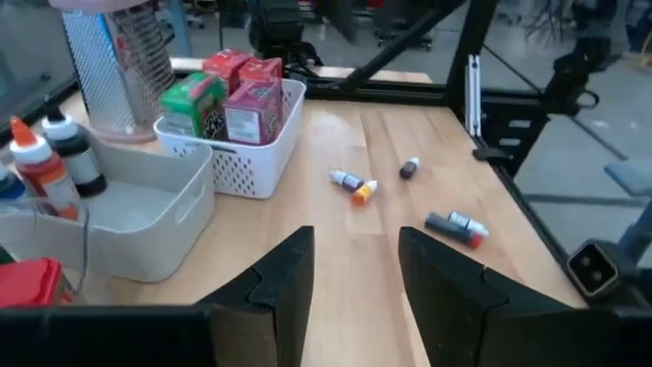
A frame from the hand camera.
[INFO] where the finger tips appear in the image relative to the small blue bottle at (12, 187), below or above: below
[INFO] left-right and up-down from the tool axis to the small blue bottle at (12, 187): left: 30 cm and down: 5 cm
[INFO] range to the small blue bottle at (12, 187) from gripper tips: 36 cm
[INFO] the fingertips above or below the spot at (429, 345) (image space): above
